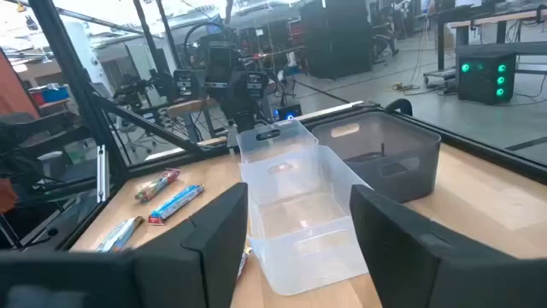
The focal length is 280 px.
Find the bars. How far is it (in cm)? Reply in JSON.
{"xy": [179, 204], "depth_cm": 52.7}
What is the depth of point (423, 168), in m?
0.38
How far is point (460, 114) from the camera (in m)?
3.35
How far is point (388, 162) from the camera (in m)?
0.36
